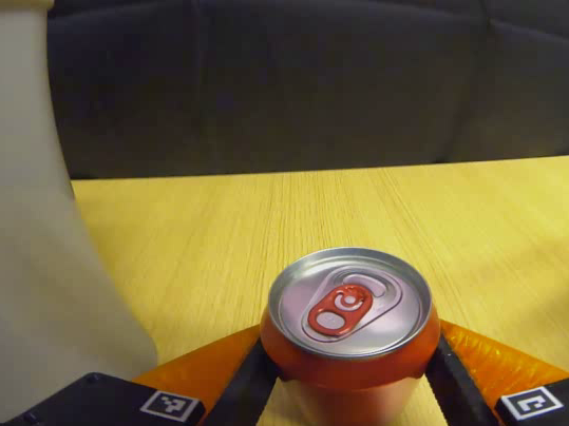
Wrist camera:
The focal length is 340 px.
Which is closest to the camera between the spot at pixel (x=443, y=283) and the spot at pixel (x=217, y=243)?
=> The spot at pixel (x=443, y=283).
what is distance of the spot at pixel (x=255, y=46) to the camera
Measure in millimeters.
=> About 324 millimeters.
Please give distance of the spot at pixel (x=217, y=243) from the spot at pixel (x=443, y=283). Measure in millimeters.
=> About 224 millimeters.
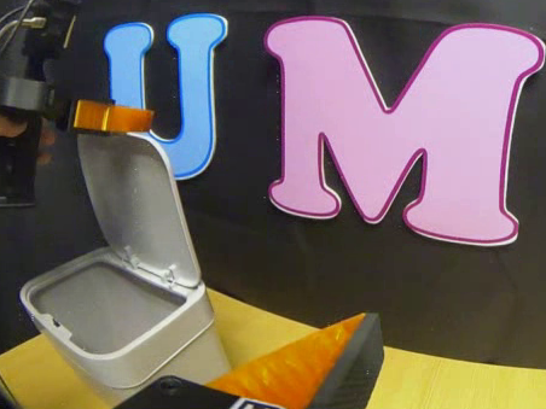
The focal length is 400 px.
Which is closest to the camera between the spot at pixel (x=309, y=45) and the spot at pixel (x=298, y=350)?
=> The spot at pixel (x=298, y=350).
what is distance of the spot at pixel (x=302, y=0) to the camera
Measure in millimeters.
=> About 464 millimeters.
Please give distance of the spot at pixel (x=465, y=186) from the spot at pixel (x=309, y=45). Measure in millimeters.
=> About 298 millimeters.
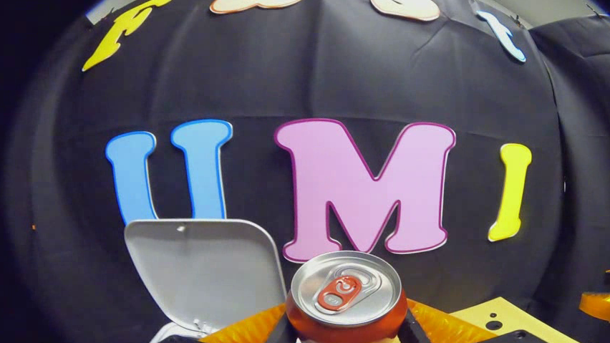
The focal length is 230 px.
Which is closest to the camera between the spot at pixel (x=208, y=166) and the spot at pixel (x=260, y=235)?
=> The spot at pixel (x=260, y=235).
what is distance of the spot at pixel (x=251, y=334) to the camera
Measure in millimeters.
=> About 85 millimeters.
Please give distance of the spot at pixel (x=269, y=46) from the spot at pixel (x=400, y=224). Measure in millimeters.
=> About 497 millimeters.
